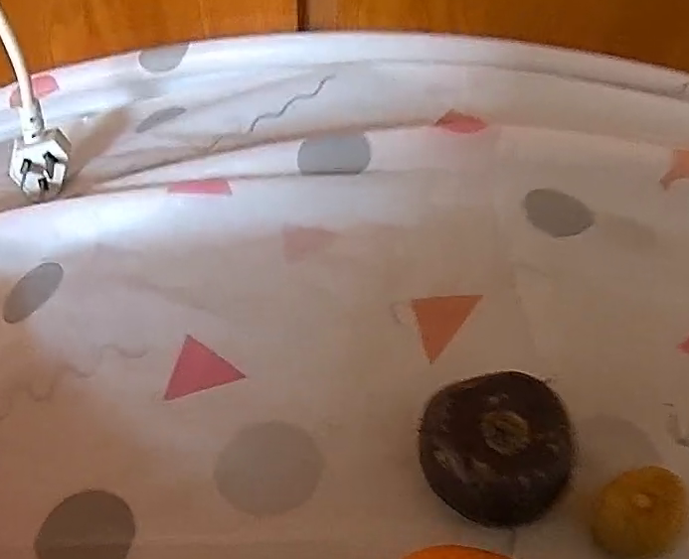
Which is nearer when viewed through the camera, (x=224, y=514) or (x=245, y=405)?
(x=224, y=514)

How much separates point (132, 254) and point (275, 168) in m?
0.067

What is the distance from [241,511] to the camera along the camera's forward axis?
0.150 m

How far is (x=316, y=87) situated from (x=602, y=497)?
26.3 cm

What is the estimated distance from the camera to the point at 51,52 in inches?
14.09

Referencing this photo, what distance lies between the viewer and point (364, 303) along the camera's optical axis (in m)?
0.210

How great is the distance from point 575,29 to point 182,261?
11.06 inches

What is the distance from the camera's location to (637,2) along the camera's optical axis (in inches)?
13.08

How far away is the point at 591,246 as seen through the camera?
234 millimetres

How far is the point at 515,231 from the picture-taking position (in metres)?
0.238

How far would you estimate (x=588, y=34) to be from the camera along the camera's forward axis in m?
0.351

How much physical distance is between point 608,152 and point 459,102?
9.2cm

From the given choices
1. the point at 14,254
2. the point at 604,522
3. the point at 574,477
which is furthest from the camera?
the point at 14,254

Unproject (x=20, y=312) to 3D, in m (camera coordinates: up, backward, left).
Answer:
(-0.004, -0.215, 0.126)

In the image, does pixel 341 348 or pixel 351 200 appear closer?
pixel 341 348

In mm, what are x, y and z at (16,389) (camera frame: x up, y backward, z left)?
(-29, -186, 113)

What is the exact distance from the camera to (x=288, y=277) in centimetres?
22.0

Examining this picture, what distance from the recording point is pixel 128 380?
0.610ft

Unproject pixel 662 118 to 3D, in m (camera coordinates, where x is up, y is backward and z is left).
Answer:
(0.106, -0.319, -0.177)

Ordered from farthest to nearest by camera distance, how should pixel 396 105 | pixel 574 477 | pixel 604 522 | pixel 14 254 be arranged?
pixel 396 105 → pixel 14 254 → pixel 574 477 → pixel 604 522

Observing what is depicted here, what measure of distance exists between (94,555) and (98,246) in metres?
0.131

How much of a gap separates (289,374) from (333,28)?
0.260 metres
